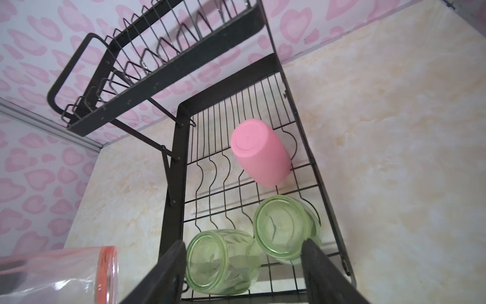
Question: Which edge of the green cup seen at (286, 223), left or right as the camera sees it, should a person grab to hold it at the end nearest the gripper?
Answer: left

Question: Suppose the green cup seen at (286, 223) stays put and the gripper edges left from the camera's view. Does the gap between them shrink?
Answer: no

